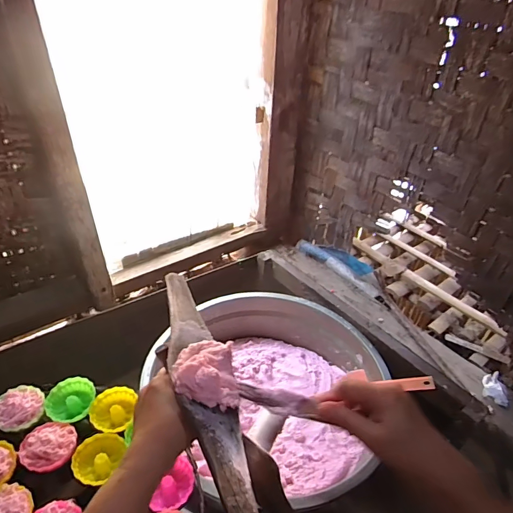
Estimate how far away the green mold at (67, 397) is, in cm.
53.4
